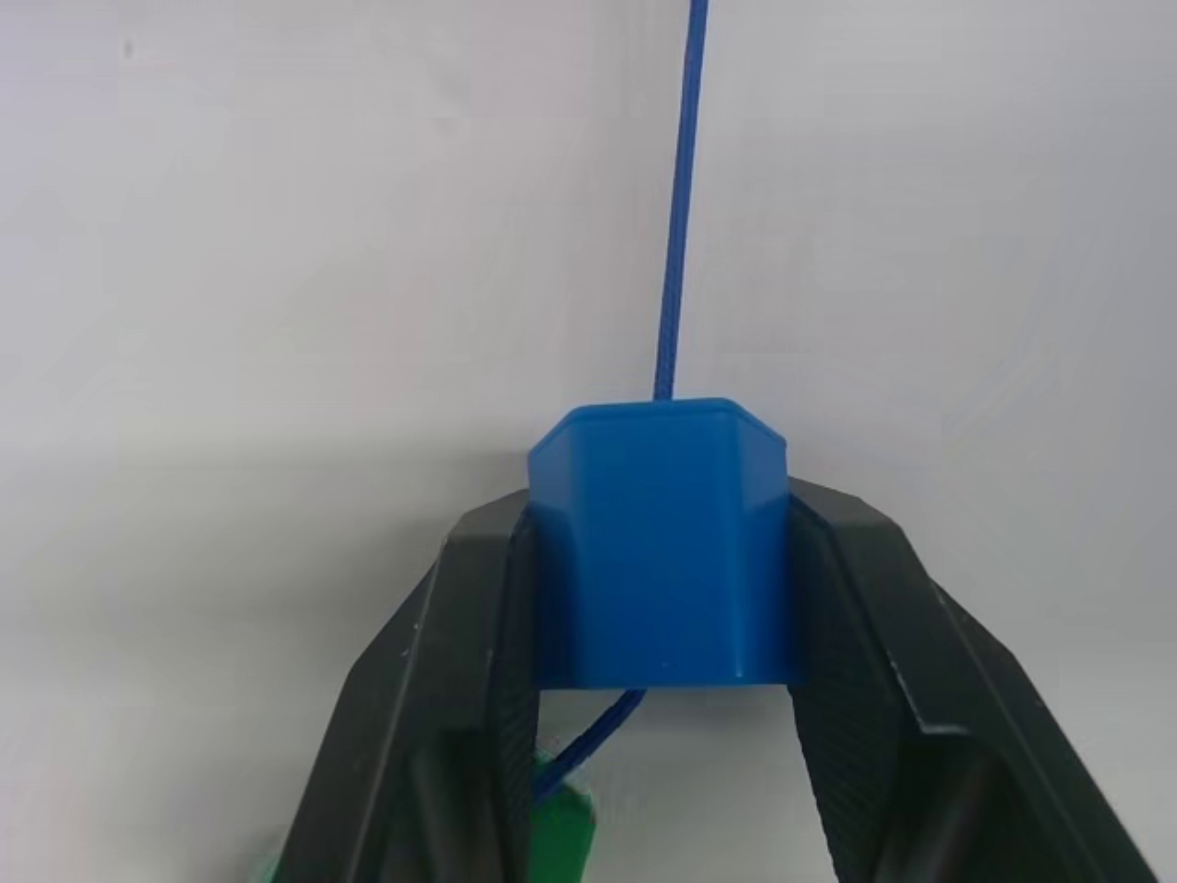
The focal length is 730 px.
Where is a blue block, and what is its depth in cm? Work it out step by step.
Position in the image: (659, 497)
Edges: (655, 403), (667, 684)
Span in pixels = sqrt((667 - 655)^2 + (684 - 403)^2) = 281 px
Real span ≈ 3.0 cm
Distance from the camera = focal length * real span / span in pixels = 730 * 3.0 / 281 = 7.8 cm
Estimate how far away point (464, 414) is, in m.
0.11
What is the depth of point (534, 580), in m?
0.08
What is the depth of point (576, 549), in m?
0.08
